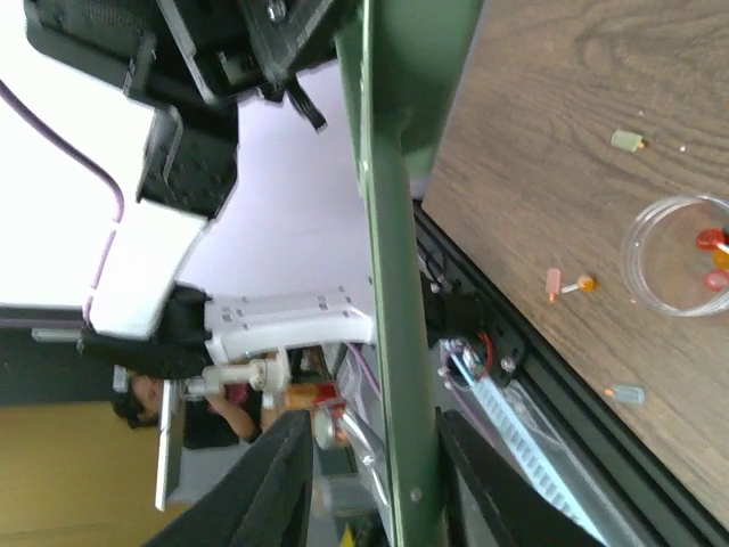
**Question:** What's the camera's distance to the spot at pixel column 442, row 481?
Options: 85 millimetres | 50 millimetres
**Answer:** 85 millimetres

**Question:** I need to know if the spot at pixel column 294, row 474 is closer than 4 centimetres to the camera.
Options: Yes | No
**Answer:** No

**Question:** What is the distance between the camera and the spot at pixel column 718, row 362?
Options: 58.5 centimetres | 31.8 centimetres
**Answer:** 31.8 centimetres

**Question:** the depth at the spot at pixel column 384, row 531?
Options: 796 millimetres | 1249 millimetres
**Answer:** 796 millimetres

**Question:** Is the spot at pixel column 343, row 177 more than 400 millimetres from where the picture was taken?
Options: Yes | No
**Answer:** Yes

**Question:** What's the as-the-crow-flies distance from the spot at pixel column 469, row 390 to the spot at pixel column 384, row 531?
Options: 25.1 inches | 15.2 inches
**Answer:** 15.2 inches

